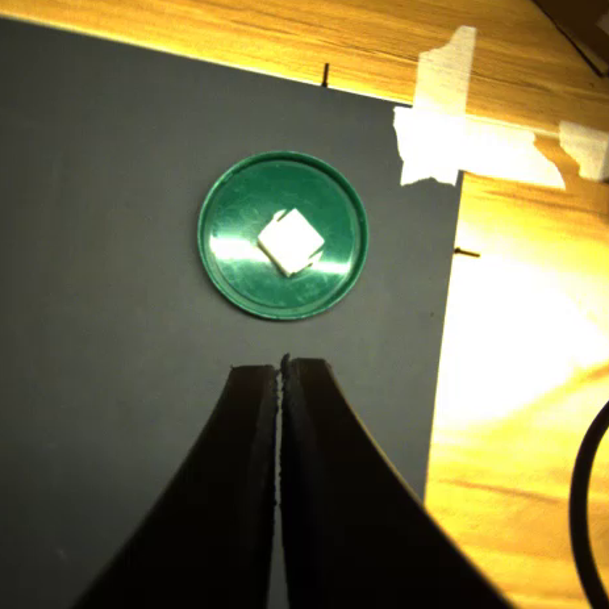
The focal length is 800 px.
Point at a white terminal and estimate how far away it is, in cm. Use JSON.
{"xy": [291, 240], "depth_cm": 31.3}
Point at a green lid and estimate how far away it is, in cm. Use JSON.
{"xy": [232, 226], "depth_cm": 31.7}
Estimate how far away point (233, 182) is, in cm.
31.9
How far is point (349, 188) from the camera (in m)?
0.320
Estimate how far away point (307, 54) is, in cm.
33.2
